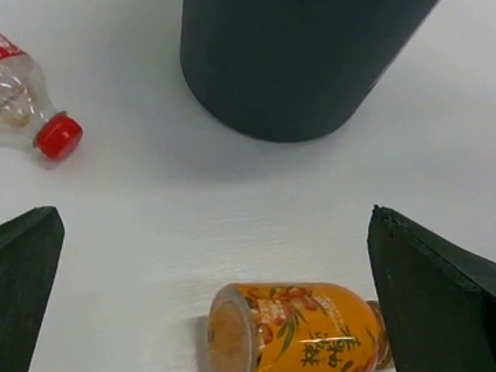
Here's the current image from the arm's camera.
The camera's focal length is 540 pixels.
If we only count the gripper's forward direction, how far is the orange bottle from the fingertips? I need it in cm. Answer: ~1.9 centimeters
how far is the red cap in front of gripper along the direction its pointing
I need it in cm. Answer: ~15.5 centimeters
